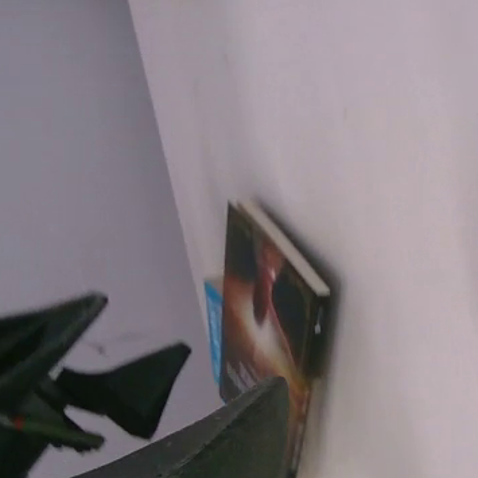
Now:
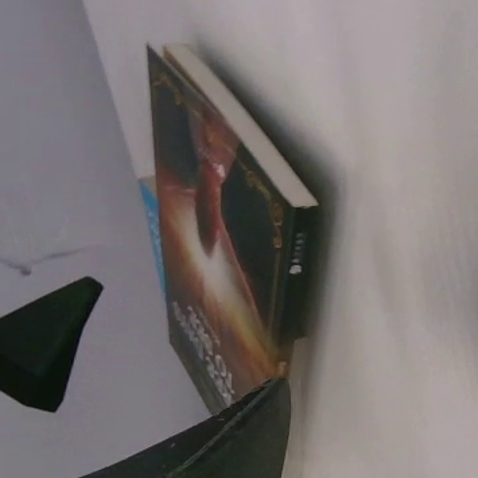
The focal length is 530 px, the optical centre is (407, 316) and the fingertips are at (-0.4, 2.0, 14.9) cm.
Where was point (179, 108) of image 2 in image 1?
[248, 237]
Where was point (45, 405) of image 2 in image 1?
[144, 434]
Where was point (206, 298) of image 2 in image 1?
[256, 354]
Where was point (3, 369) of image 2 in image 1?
[117, 407]
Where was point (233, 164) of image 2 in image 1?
[281, 270]
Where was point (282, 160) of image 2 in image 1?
[310, 268]
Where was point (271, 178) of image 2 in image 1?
[304, 278]
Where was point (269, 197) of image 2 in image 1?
[303, 289]
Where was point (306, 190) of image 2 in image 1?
[325, 285]
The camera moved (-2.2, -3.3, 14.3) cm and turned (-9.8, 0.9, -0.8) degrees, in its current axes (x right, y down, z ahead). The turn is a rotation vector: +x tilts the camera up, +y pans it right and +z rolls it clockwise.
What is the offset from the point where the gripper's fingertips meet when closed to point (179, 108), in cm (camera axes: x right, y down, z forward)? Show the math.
Same point in image 1: (248, 237)
Lens distortion: small
Corrected for the turn = (248, 237) rotated by (9.8, -0.9, 0.8) degrees = (234, 138)
Parallax in x = 234 − 179 = 55 px
Pixels from centre = 234 − 407 = -173 px
Depth = (focal length × move right − pixels from centre × move ahead) ÷ parallax = (530 × (-2.2) − (-173) × 14.3) ÷ 55 = (-1166 − (-2473.9)) ÷ 55 = 1307.9 ÷ 55 = 23.8 cm
Right of the camera ≈ -10.4 cm
Down from the camera ≈ -9.5 cm
From the fingertips = (right, down, depth) − fingertips = (-10.4, -9.5, 23.8) − (-0.4, 2.0, 14.9) = (-10.0, -11.5, 8.9) cm
Between the fingers? no
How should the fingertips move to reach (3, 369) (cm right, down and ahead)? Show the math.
Same point in image 1: (117, 407)
Lens distortion: small
Corrected for the turn = (117, 407) rotated by (9.8, -0.9, 0.8) degrees = (110, 312)
Parallax in x = 110 − 3 = 107 px
Pixels from centre = 110 − 407 = -297 px
Depth = (focal length × move right − pixels from centre × move ahead) ÷ parallax = (530 × (-2.2) − (-297) × 14.3) ÷ 107 = (-1166 − (-4247.1)) ÷ 107 = 3081.1 ÷ 107 = 28.8 cm
Right of the camera ≈ -22.3 cm
Down from the camera ≈ 2.9 cm
From the fingertips = (right, down, depth) − fingertips = (-22.3, 2.9, 28.8) − (-0.4, 2.0, 14.9) = (-21.9, 0.9, 13.9) cm
Between the fingers? no
